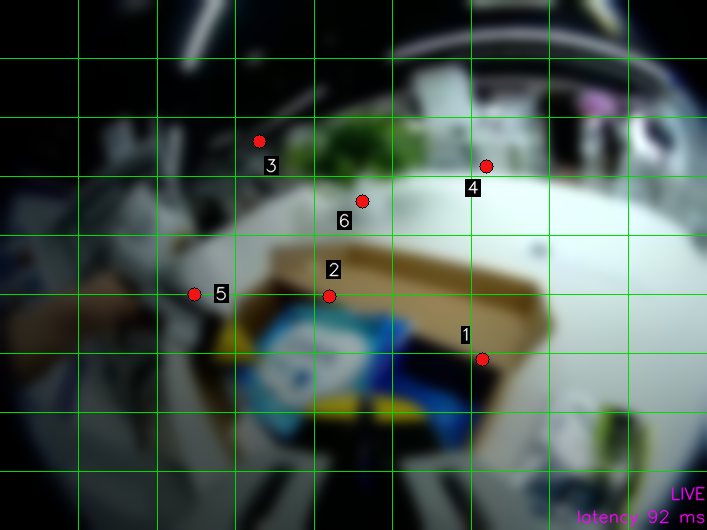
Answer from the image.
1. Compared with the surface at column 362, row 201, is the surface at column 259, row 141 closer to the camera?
nope
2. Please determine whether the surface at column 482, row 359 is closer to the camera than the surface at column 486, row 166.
yep
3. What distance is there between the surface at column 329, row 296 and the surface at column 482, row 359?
0.150 meters
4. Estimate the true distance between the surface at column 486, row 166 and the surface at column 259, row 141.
5.511 meters
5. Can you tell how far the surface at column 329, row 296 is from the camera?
0.226 meters
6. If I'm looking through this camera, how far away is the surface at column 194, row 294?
0.198 meters
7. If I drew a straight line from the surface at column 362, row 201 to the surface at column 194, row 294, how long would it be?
0.488 meters
